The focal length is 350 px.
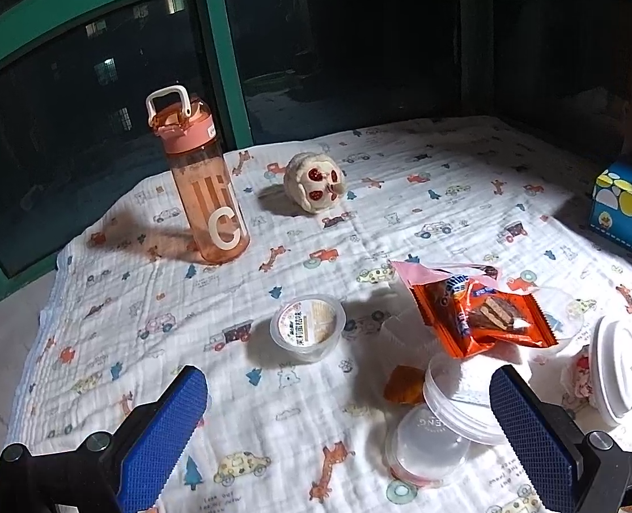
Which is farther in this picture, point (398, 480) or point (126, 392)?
point (126, 392)

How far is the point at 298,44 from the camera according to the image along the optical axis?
1.909ft

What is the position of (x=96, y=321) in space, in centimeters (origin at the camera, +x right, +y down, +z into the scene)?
(-30.4, 8.5, 40.6)

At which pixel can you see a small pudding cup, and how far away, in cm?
(308, 327), 31.9 cm

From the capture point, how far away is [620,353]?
7.09 inches

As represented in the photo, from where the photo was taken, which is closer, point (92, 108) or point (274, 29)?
point (92, 108)

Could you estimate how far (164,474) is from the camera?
0.076 metres

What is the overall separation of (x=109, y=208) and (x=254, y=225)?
1.056ft

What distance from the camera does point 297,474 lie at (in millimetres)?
227

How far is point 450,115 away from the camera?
0.799 meters

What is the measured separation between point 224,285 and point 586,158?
2.444 ft

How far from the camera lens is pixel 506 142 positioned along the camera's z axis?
0.656 meters

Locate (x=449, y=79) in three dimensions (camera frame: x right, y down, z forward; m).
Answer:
(0.326, -0.452, 0.754)

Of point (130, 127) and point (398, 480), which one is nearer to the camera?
point (398, 480)

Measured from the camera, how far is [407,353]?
281 mm

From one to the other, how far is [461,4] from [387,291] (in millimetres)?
766

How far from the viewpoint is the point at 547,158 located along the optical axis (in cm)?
57.6

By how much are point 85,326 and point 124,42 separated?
0.464m
